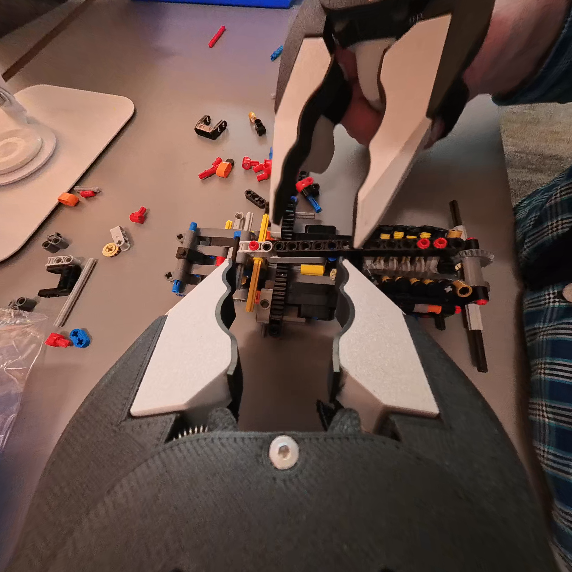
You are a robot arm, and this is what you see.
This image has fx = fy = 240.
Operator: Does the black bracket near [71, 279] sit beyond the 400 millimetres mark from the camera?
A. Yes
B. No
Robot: B.
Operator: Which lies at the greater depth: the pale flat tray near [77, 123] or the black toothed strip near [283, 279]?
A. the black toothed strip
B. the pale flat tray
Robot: B.
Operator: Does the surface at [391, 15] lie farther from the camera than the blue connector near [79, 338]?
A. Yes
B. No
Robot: B.
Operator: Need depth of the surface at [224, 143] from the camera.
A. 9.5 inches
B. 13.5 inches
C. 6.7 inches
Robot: A.
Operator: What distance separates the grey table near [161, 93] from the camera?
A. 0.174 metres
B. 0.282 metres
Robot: B.
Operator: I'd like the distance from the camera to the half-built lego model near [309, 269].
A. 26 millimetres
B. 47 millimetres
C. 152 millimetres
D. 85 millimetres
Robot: C.
